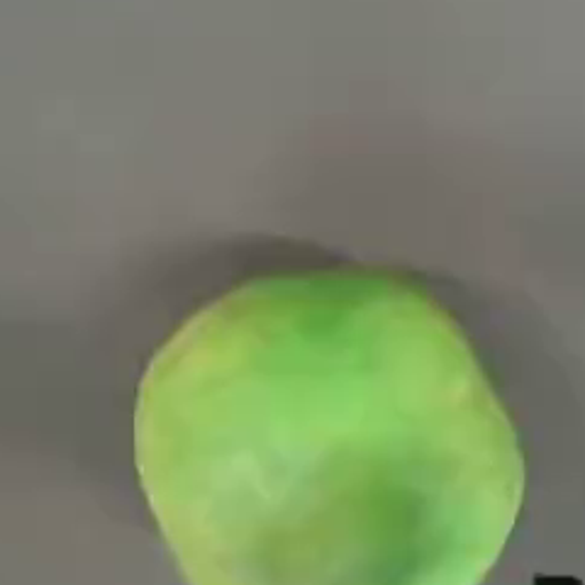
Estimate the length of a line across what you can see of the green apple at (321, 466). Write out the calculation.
True size ≈ 7.1 cm
Edges: (170, 548), (486, 379)
Apparent size = √((486 − 170)² + (548 − 379)²) = 358 px
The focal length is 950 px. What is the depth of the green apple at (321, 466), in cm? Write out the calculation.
Distance from the camera = focal length × true size ÷ apparent size = 950 × 7.1 ÷ 358 = 18.8 cm
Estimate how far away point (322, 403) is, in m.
0.18
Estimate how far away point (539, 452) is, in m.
0.24
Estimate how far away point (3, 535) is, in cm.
25.0
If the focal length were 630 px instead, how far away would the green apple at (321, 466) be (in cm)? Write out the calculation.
Distance from the camera = focal length × true size ÷ apparent size = 630 × 7.1 ÷ 358 = 12.5 cm
